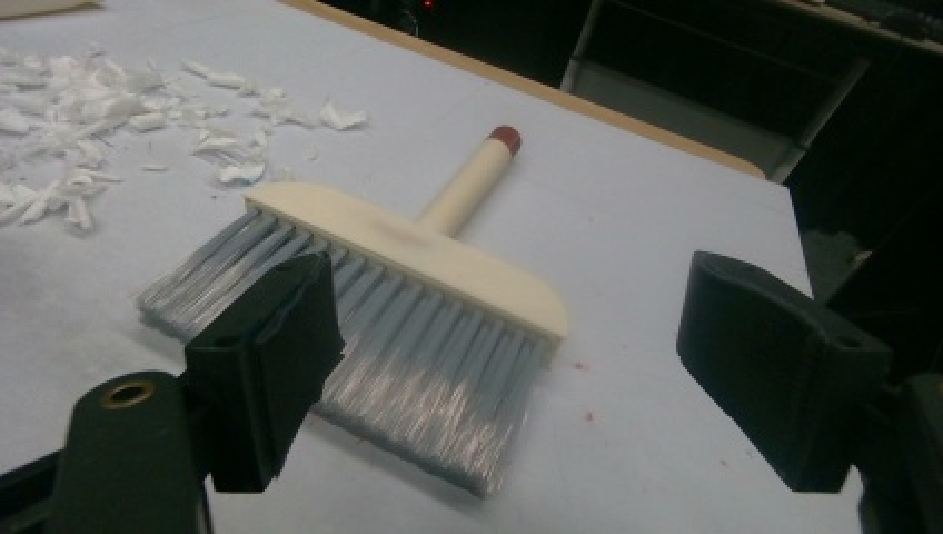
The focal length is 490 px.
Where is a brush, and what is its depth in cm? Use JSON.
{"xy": [452, 319], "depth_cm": 20.6}
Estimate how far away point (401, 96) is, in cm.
39.1
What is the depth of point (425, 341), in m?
0.196
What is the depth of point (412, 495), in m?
0.161
